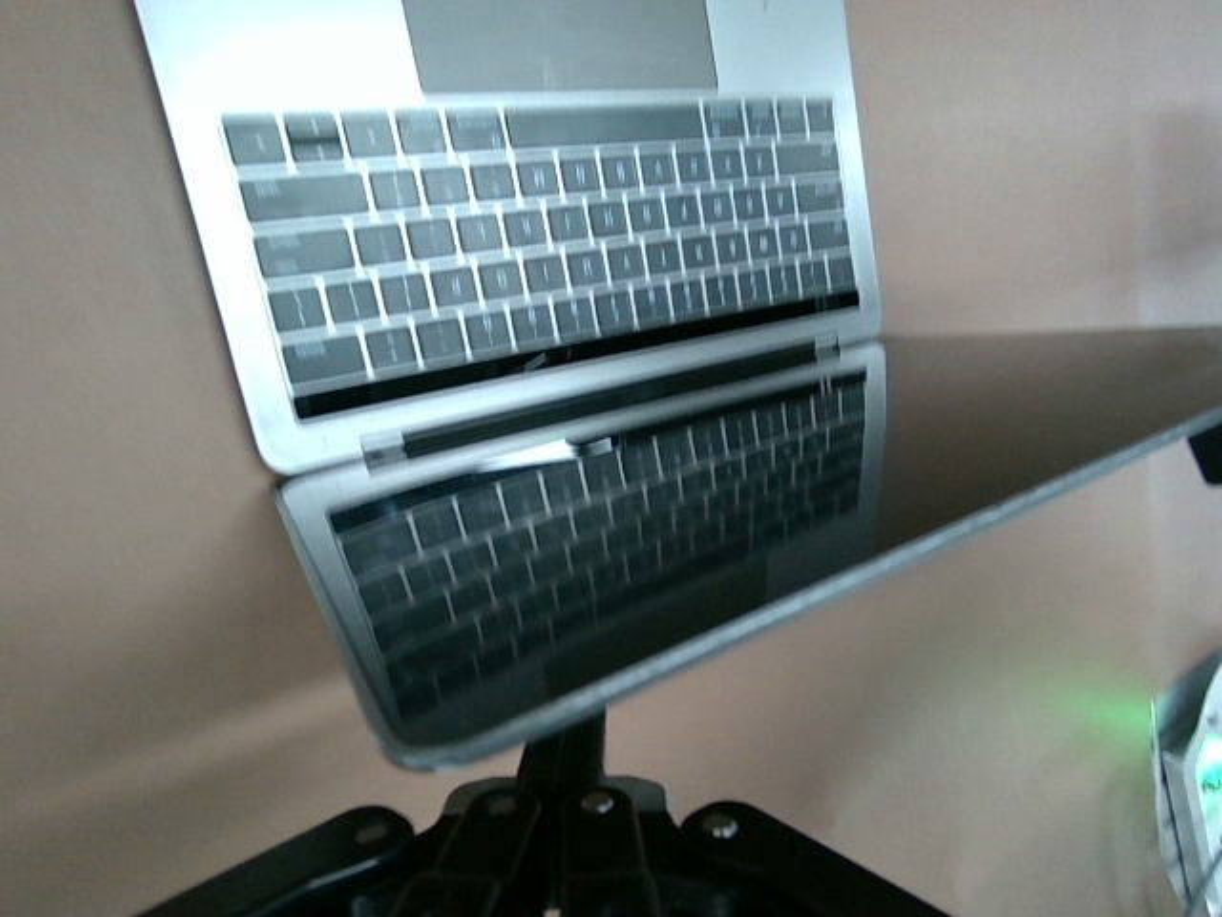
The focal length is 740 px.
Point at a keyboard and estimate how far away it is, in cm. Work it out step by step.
Location: (443, 247)
Edge pixels: (524, 105), (574, 358)
Size in the image = sqrt((574 - 524)^2 + (358 - 105)^2) = 258 px
Actual size ≈ 10.0 cm
Depth = focal length * actual size / size in the image = 740 * 10.0 / 258 = 28.7 cm
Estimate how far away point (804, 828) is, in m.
0.402
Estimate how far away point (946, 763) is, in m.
0.455
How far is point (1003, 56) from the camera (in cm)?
42.2
